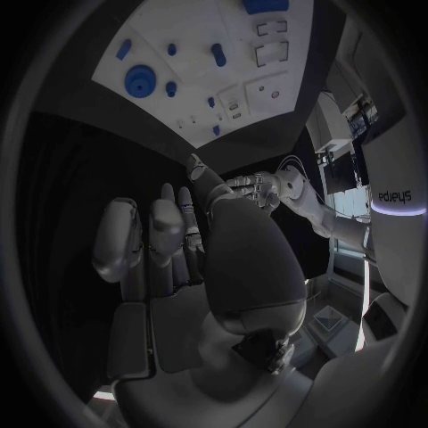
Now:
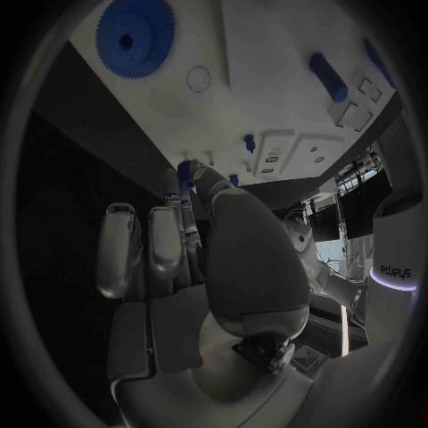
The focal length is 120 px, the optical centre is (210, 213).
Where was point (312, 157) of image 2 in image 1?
[266, 94]
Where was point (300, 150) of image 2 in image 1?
[252, 93]
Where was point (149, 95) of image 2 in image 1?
[152, 100]
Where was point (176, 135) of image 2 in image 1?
[170, 113]
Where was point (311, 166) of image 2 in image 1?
[273, 102]
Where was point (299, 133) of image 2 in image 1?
[242, 83]
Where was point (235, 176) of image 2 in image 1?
[217, 127]
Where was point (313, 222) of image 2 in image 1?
[329, 172]
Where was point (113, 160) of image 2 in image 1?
[139, 137]
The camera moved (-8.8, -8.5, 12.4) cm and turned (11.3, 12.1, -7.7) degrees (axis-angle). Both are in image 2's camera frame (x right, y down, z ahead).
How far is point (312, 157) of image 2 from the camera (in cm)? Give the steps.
Match in image 1: (266, 94)
Lens distortion: too large to triangulate
Estimated depth ~ 18.3 cm
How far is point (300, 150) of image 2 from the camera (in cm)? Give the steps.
Match in image 1: (252, 93)
Lens distortion: too large to triangulate
Estimated depth ~ 17.0 cm
